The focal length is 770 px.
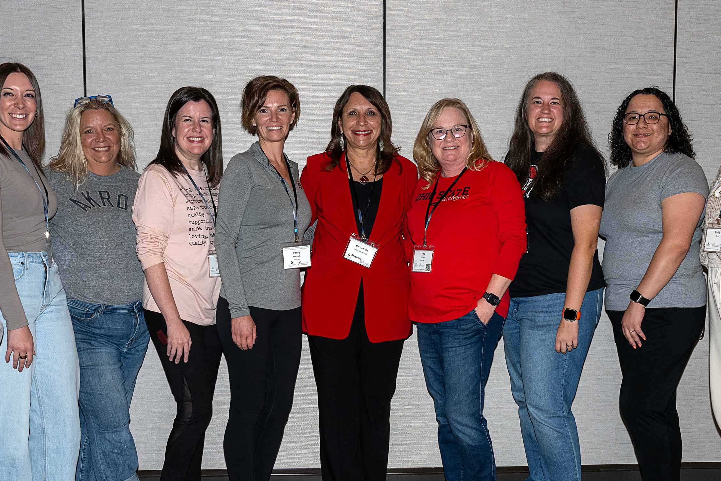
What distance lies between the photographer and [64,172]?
10.4 ft

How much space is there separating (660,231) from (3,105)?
260 centimetres

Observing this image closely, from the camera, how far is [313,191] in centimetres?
327

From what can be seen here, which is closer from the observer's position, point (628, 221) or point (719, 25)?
point (628, 221)

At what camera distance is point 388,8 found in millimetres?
3755

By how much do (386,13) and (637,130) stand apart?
4.40ft

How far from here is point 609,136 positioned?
3714mm

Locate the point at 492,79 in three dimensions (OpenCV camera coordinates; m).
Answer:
(0.64, -0.77, 3.75)

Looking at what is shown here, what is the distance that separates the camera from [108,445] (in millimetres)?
3201

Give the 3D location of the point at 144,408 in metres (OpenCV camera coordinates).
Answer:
(-1.06, 0.83, 3.77)

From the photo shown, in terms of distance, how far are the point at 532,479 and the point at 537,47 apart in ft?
6.74

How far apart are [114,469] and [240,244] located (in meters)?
1.09

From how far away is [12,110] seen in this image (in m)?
3.00

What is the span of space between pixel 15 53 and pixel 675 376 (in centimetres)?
334

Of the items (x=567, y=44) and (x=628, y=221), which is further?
(x=567, y=44)

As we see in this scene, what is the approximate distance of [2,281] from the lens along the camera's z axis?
2.76 meters

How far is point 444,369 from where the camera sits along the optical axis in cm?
317

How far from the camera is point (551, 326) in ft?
10.3

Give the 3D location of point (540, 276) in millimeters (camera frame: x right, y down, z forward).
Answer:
(757, 151, 3172)

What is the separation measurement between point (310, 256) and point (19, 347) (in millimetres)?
1135

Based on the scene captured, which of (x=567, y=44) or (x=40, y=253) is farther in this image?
(x=567, y=44)
